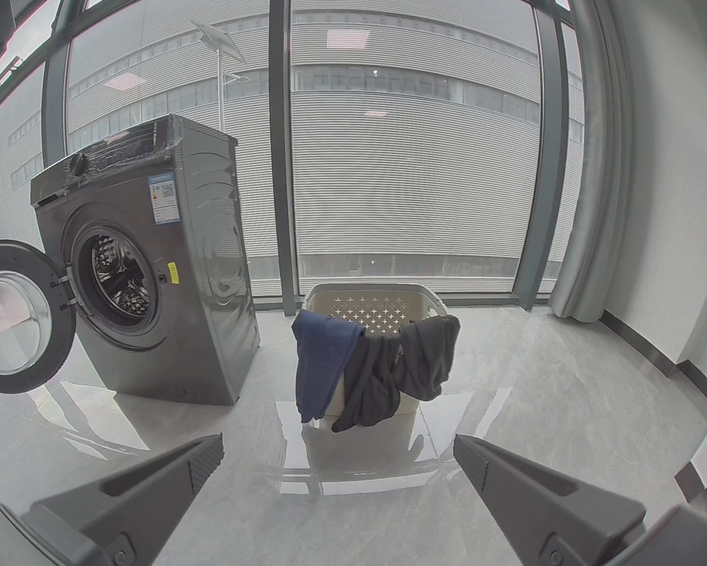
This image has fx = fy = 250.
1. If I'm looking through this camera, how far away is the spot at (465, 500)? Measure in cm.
About 44.8 centimetres
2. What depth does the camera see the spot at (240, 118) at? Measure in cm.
About 102.8 centimetres
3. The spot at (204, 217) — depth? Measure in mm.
About 565 millimetres
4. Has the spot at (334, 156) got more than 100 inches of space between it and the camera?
No
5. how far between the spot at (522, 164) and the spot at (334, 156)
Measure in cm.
About 109.8 centimetres
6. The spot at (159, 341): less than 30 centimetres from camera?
No
